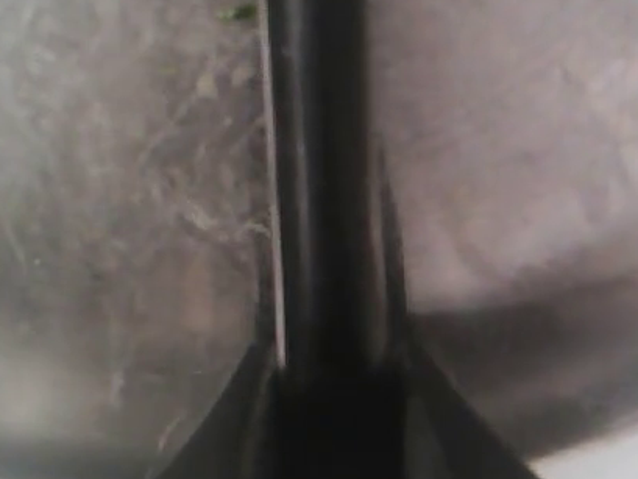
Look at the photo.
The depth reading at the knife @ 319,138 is 10.7 cm.
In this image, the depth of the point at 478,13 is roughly 11.3 cm.
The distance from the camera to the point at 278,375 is 11.1 cm.
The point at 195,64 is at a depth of 11.3 cm.
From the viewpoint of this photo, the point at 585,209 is 12.3 cm away.
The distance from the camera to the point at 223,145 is 11.7 cm.
